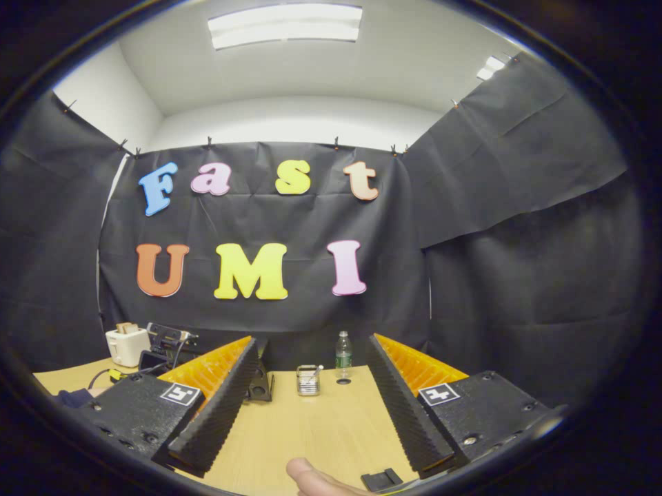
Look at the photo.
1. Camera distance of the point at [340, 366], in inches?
29.2 inches.
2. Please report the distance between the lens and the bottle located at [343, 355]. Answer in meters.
0.751 meters.
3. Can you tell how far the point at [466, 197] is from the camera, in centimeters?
89.2 centimeters.
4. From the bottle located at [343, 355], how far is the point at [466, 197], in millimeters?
968 millimeters.
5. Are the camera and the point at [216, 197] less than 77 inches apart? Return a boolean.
True
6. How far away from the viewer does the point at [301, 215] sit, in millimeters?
1138 millimeters.
